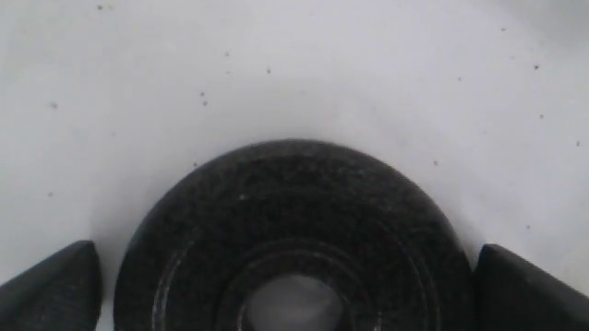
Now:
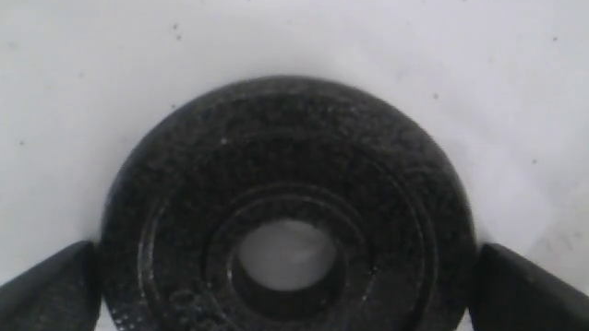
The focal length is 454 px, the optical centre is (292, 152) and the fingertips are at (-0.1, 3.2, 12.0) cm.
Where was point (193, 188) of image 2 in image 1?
[210, 241]
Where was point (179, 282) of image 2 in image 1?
out of view
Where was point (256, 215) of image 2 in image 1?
[268, 269]
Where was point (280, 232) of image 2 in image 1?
[290, 288]
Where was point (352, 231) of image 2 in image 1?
[358, 288]
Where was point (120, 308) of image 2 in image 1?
out of view
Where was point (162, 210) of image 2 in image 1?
[179, 262]
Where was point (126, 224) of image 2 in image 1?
[145, 274]
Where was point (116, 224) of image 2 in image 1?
[136, 274]
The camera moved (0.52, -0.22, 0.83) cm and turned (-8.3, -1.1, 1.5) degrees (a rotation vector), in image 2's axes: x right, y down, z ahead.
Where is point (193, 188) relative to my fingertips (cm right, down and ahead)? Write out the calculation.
In image 1: (210, 241)
Lens distortion: small
Without the rotation = (210, 241) rotated by (8.3, 1.1, -1.5) degrees = (222, 176)
Parallax in x = 222 - 193 = 29 px
Pixels from centre = 222 - 292 = -70 px
Depth = (focal length * move right - pixels from centre * move ahead) / parallax = (454 * 0.52 - (-70) * 0.83) / 29 = (236.08 - (-58.1)) / 29 = 294.18 / 29 = 10.1 cm
Right of the camera = (x - centre x) * depth / focal length = (193 - 292) * 10.1 / 454 = -2.2 cm
Down from the camera = (y - centre y) * depth / focal length = (188 - 152) * 10.1 / 454 = 0.8 cm
From the fingertips = (right, down, depth) - fingertips = (-2.2, 0.8, 10.1) - (-0.1, 3.2, 12.0) = (-2.1, -2.4, -1.9) cm
Would closing now pinch that exact spot? no
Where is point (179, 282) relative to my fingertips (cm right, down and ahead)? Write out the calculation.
In image 1: out of view, so can't triangulate
Depth by eye ≈ 11.0 cm
Right of the camera = (x - centre x) * depth / focal length = (179 - 292) * 11.0 / 454 = -2.7 cm
Down from the camera = (y - centre y) * depth / focal length = (282 - 152) * 11.0 / 454 = 3.1 cm
From the fingertips = (right, down, depth) - fingertips = (-2.7, 3.1, 11.0) - (-0.1, 3.2, 12.0) = (-2.6, -0.1, -1.0) cm
Would closing now pinch that exact spot? maybe
